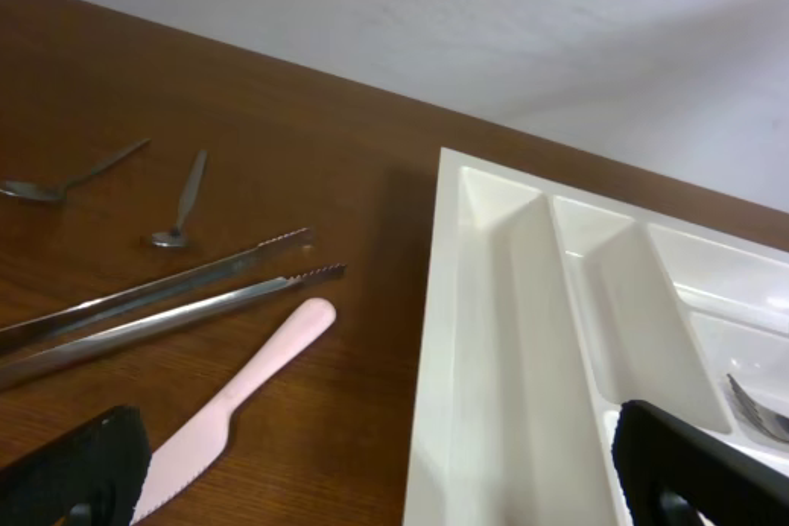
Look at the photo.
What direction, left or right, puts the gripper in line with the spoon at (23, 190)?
Left.
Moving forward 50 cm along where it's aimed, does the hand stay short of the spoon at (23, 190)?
No.
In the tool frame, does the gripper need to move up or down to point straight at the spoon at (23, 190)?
Down.
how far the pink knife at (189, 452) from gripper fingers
Around 16.5 cm.
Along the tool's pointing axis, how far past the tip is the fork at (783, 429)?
Around 17.5 cm.
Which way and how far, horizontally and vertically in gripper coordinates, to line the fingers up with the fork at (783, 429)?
Right: 27.0 cm, down: 17.9 cm.
